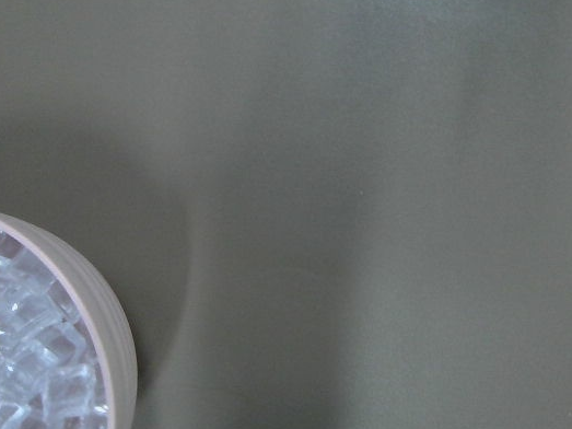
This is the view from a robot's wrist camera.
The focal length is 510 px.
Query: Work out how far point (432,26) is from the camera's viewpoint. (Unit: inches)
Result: roughly 11.7 in
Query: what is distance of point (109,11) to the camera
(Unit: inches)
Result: roughly 12.8 in
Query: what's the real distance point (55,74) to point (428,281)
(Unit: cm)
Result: roughly 27.2 cm
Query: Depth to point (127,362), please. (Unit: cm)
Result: roughly 26.3 cm
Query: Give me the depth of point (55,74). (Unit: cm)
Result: roughly 33.1 cm
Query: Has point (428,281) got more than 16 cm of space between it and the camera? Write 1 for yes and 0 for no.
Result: 1
